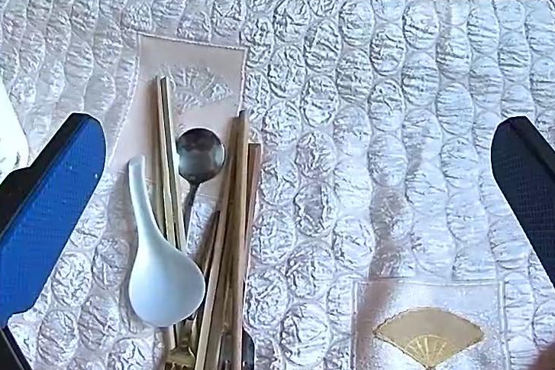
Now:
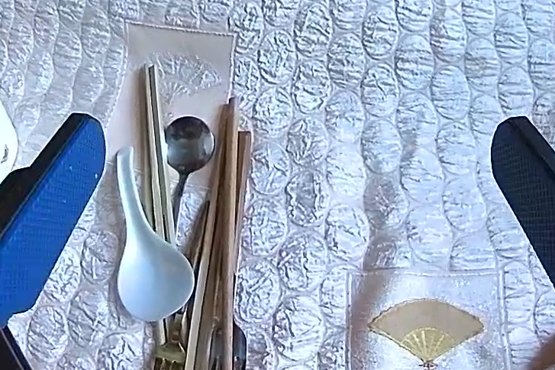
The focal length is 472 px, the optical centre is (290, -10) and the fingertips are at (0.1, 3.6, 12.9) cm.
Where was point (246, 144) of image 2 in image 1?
[255, 156]
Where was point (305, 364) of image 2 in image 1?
[312, 369]
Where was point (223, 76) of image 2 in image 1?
[233, 89]
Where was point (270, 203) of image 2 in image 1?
[279, 214]
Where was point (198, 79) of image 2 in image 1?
[209, 91]
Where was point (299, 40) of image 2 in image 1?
[309, 56]
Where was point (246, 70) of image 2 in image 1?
[256, 84]
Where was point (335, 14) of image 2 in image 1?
[344, 31]
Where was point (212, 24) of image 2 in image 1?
[224, 38]
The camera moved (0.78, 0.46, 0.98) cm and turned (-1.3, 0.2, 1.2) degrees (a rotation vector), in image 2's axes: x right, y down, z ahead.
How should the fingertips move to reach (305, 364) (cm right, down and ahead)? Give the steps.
Match in image 1: (312, 369)
Lens distortion: too large to triangulate
Depth ~ 21.2 cm
Right of the camera ~ 0.9 cm
Down from the camera ~ 21.8 cm
Offset = (right, down, depth) - fingertips = (0.9, 21.8, 21.2) - (0.1, 3.6, 12.9) = (0.8, 18.2, 8.3) cm
Would closing now pinch that exact spot? no
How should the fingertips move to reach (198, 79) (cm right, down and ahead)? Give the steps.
Match in image 1: (209, 91)
Lens distortion: small
With the camera's turn undone = (209, 91) rotated by (1.3, -0.2, -1.2) degrees = (210, 82)
Disparity in x = 210 - 198 = 12 px
Pixels from centre = 210 - 290 = -80 px
Depth = (focal length * move right - pixels from centre * move ahead) / disparity = (472 * 0.78 - (-80) * 0.98) / 12 = (368.16 - (-78.4)) / 12 = 446.56 / 12 = 37.2 cm
Right of the camera ~ -7.5 cm
Down from the camera ~ 7.2 cm
Offset = (right, down, depth) - fingertips = (-7.5, 7.2, 37.2) - (0.1, 3.6, 12.9) = (-7.6, 3.6, 24.3) cm
Would closing now pinch that exact spot? no
